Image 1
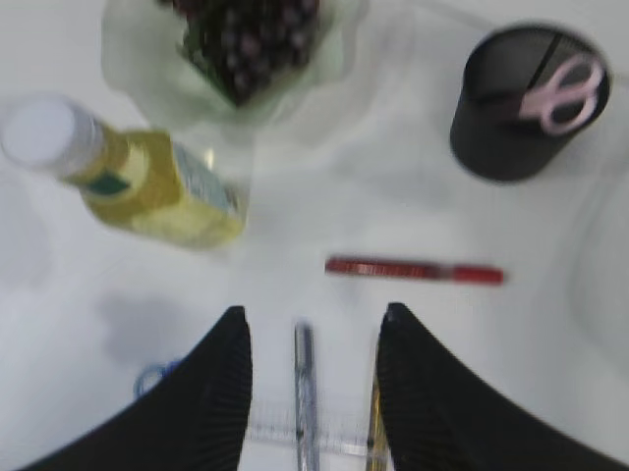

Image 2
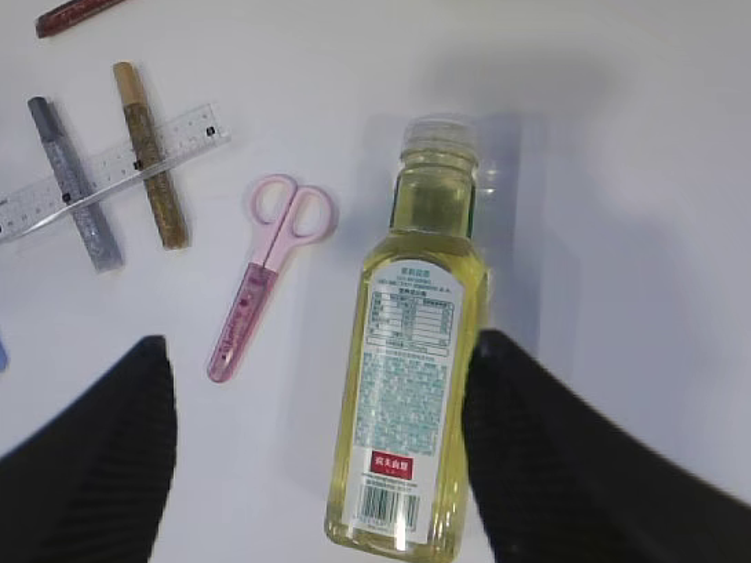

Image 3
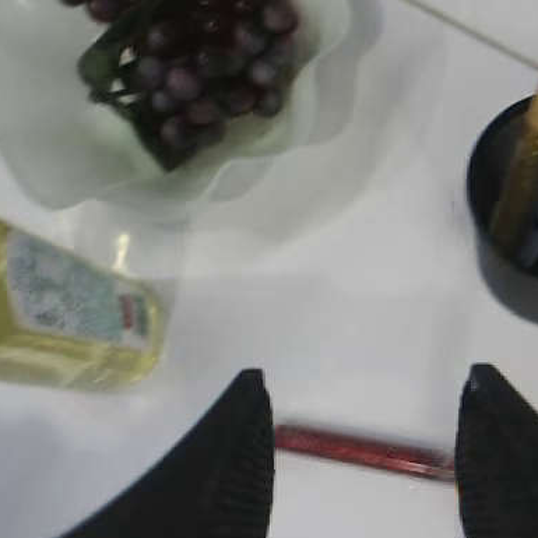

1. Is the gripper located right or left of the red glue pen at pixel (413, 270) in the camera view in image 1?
left
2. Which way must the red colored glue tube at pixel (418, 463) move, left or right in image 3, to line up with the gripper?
left
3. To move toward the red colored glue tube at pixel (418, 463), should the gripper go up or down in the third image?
down
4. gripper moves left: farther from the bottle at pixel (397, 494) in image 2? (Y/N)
Y
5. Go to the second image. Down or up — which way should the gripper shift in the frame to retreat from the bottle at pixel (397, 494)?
up
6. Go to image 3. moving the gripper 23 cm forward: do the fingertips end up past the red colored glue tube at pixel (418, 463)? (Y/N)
Y
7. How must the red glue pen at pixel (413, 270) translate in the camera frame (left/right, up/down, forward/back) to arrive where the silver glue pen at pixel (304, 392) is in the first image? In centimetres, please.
8.2 cm to the left, 8.9 cm down and 1.0 cm back
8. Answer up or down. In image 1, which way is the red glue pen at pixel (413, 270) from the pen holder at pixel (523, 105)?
down
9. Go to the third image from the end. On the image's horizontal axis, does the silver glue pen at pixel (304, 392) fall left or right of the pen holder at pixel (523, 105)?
left
